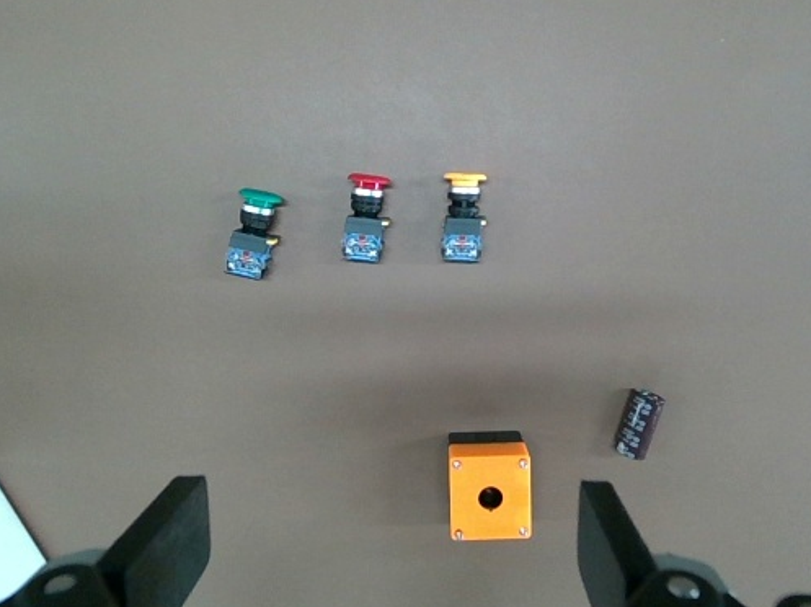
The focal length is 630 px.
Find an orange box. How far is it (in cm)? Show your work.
Pixel: (490, 464)
Opposite edges: (488, 433), (491, 539)
Apparent size = √((491 − 488)² + (539 − 433)²) = 106 px
Actual size ≈ 9.3 cm
Depth = focal length × actual size ÷ apparent size = 630 × 9.3 ÷ 106 = 55.3 cm
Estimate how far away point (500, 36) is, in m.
0.578
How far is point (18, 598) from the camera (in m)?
0.102
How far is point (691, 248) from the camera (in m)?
0.602
